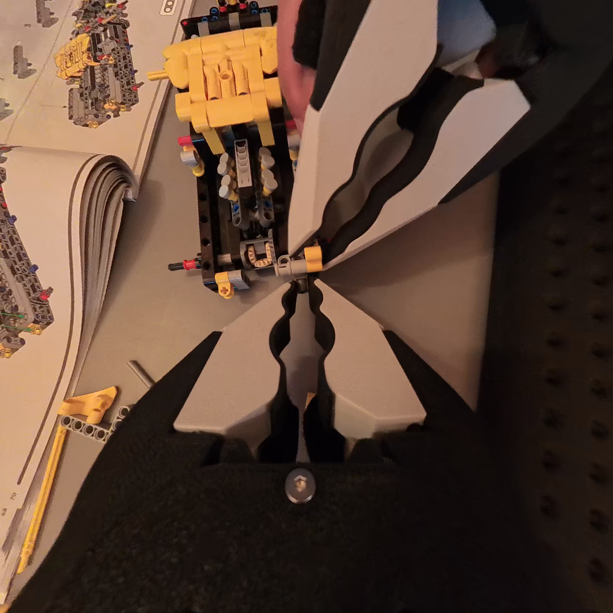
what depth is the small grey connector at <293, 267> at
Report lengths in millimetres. 132 millimeters.
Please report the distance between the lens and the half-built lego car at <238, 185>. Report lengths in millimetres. 141 millimeters.
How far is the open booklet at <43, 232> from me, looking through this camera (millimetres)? 160 millimeters.
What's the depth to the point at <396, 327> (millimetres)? 171 millimeters.
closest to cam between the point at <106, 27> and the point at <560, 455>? The point at <560, 455>.
